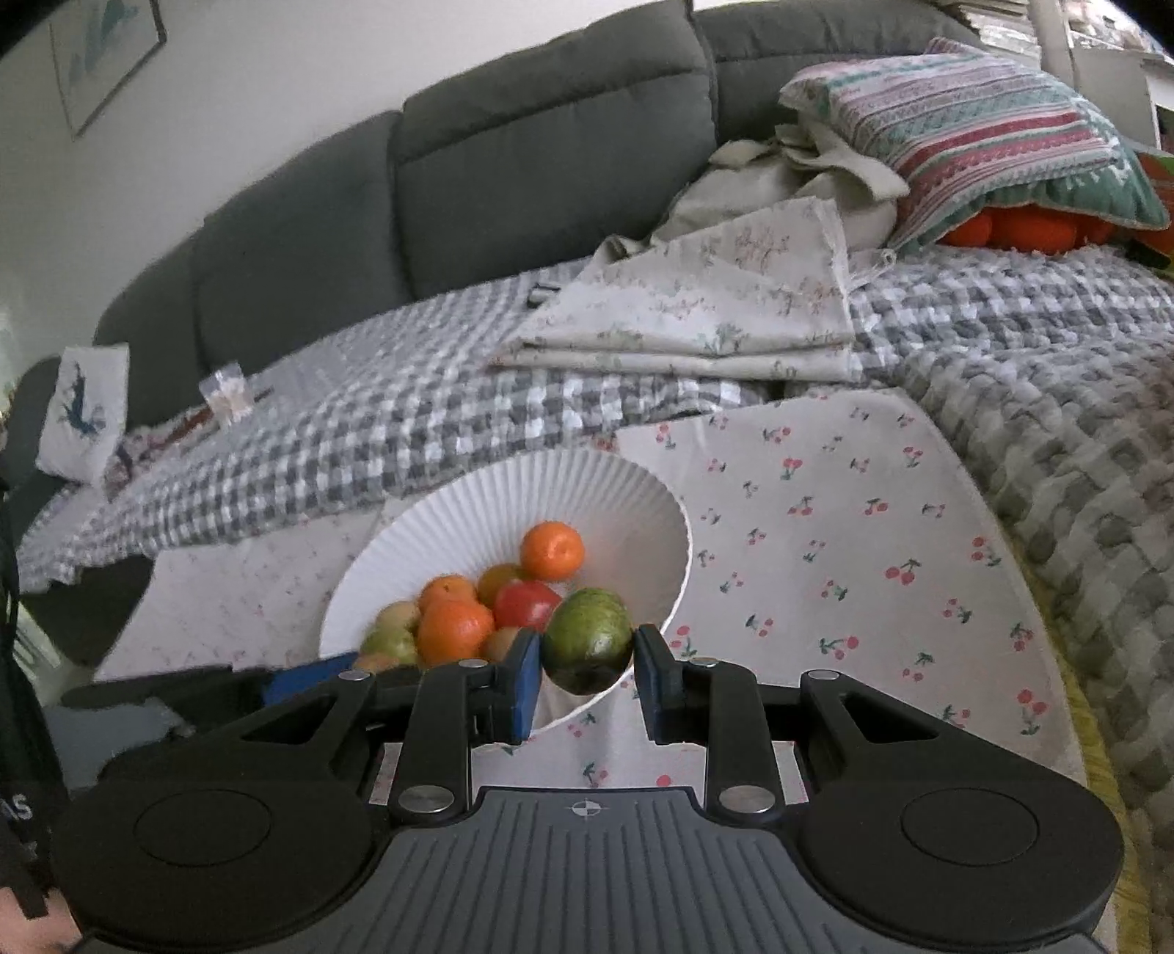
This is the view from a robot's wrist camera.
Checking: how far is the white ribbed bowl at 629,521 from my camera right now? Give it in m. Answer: 0.304 m
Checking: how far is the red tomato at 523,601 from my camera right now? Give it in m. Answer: 0.271 m
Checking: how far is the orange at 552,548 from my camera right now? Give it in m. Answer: 0.295 m
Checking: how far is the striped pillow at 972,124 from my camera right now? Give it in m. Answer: 0.327 m
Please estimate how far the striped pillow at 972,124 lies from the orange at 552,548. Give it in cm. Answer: 54.8 cm
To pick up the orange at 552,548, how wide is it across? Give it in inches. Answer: 1.4 in
